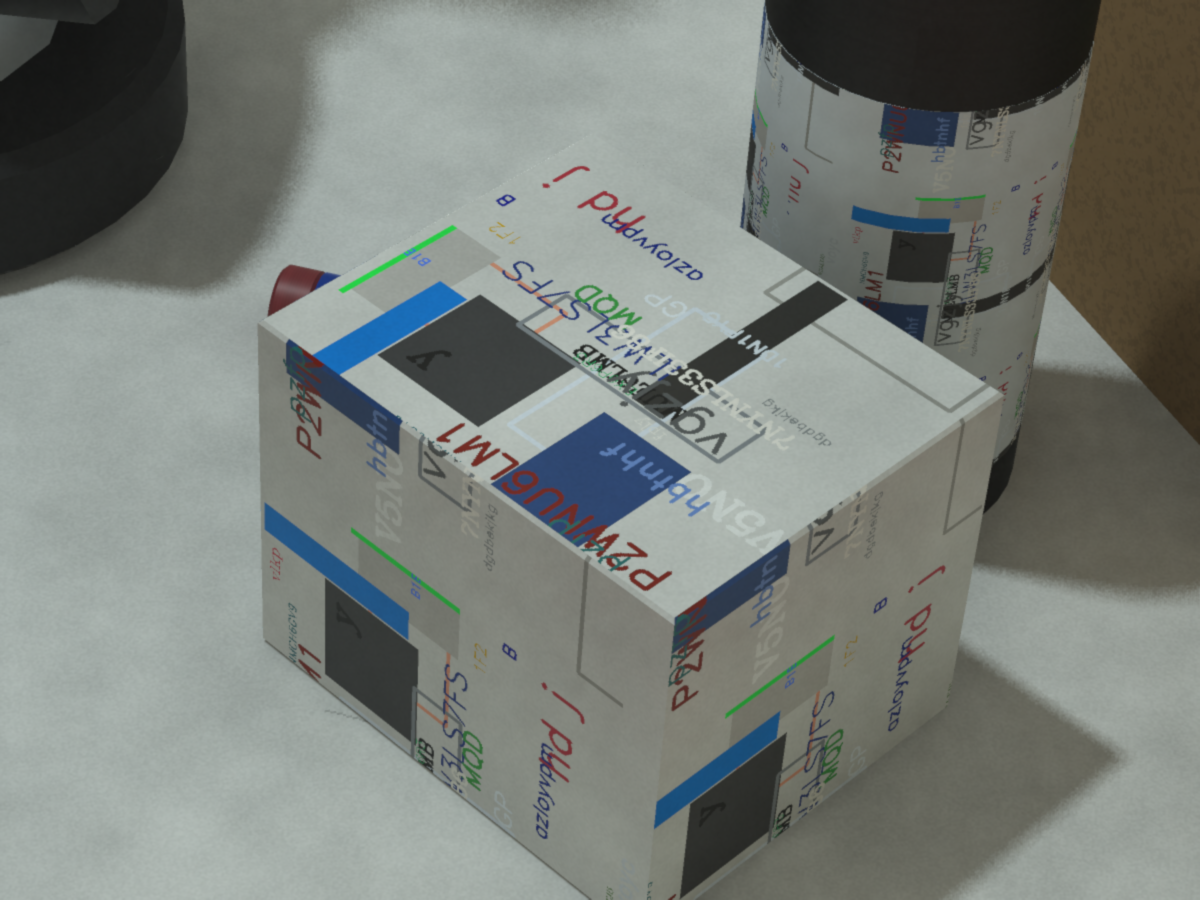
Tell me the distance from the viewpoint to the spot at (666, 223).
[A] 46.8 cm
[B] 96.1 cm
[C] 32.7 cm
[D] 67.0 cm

D

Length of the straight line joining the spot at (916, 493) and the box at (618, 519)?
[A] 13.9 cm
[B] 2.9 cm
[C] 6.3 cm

C

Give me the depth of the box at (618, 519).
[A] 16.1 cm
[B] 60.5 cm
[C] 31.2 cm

B

